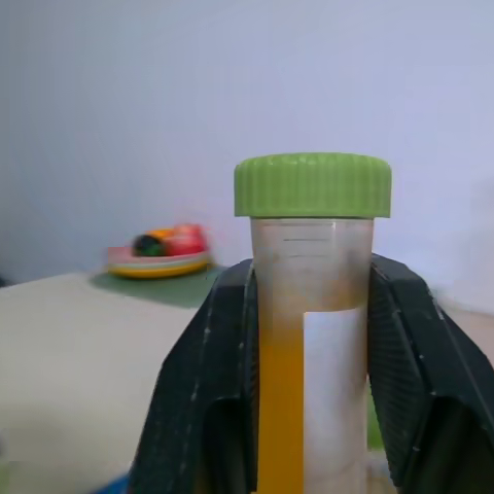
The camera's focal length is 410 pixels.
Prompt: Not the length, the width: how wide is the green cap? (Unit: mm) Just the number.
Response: 12

